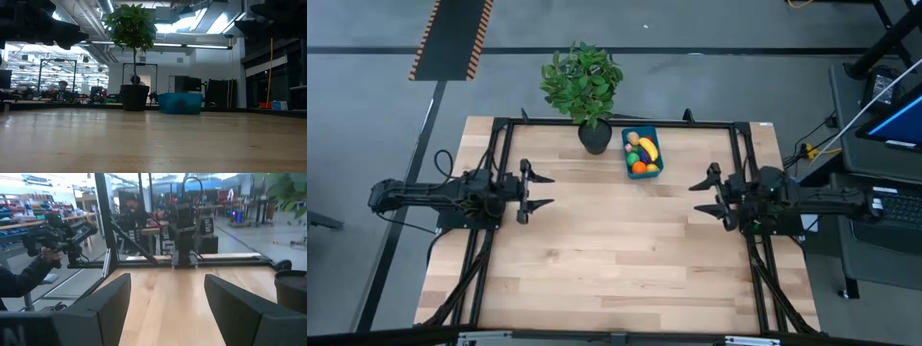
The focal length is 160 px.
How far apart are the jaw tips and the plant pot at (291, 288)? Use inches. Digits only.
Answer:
14.8
